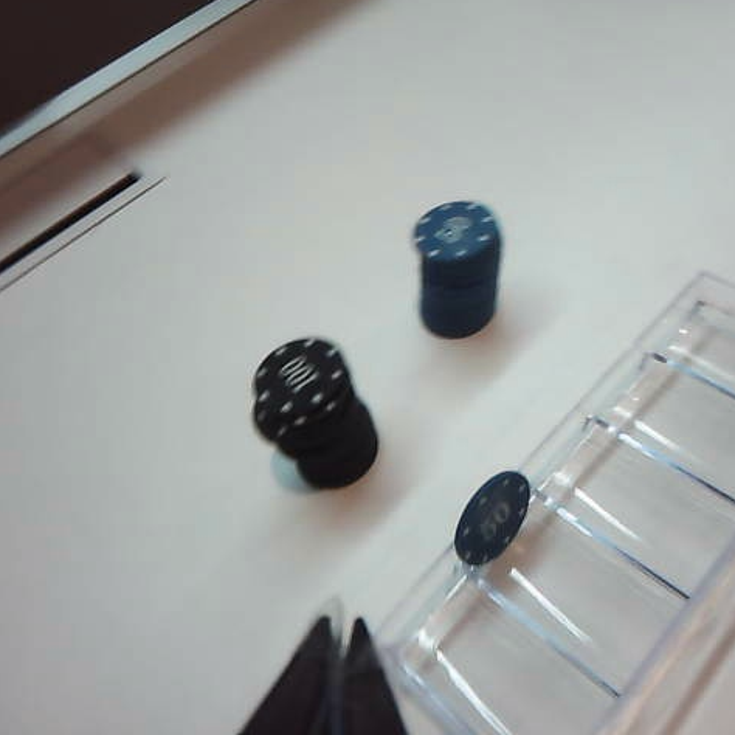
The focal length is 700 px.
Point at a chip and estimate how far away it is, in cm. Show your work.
Position in the image: (493, 518)
Edge pixels: (461, 560), (525, 476)
Apparent span = sqrt((525 - 461)^2 + (560 - 476)^2) = 106 px
True span ≈ 3.9 cm
Distance = focal length * true span / apparent span = 700 * 3.9 / 106 = 25.8 cm
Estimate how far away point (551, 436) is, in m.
0.300
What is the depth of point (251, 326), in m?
0.379
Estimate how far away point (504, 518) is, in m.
0.262
